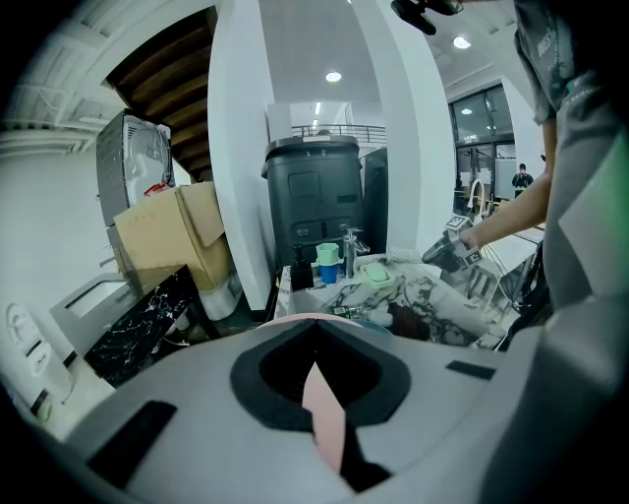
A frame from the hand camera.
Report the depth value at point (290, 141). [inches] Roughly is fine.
24 in
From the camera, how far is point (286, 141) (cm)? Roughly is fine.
60 cm
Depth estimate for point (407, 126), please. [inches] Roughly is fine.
17 in
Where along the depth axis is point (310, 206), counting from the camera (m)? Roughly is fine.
0.77 m
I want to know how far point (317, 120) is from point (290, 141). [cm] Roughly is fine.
410 cm
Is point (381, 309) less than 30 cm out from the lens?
Nope
